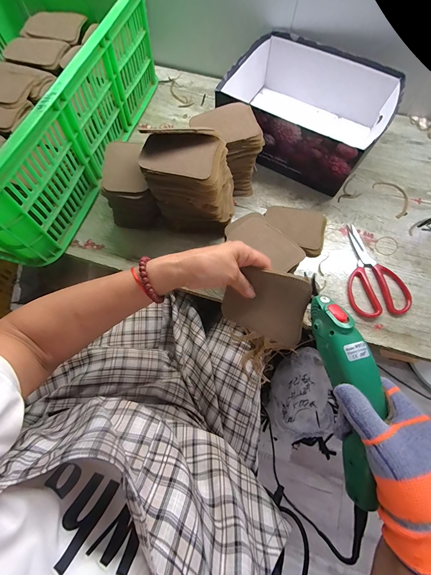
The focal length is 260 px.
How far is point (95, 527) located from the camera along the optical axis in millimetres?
174

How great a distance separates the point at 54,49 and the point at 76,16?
0.312ft

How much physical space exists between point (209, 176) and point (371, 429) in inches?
13.71

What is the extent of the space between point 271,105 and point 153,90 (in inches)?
12.34

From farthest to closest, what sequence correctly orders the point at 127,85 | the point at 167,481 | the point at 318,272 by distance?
the point at 127,85 > the point at 318,272 > the point at 167,481

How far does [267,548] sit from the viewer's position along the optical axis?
22.9cm

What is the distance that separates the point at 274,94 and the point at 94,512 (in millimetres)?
874

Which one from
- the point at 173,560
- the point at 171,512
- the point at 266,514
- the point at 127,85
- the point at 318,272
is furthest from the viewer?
the point at 127,85

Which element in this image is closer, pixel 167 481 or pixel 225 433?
pixel 167 481

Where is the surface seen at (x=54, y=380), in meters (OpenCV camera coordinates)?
(-0.262, 0.151, 0.423)

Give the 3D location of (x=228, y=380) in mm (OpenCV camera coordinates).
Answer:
(22, 157, 438)

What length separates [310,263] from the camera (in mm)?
502

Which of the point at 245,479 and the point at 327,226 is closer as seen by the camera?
the point at 245,479

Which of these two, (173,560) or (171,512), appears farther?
(171,512)

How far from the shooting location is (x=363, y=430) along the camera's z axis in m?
0.23

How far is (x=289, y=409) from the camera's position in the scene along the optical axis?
0.77 m

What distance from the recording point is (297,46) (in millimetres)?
603

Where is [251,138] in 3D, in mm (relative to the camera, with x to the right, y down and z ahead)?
(64, -263, 460)

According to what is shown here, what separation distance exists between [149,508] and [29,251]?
1.420 ft

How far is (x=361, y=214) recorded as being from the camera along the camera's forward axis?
0.55 metres

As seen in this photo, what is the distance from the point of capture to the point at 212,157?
38.1 centimetres

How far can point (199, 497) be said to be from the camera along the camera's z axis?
224 millimetres

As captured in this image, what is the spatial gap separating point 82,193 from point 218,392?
46.2cm
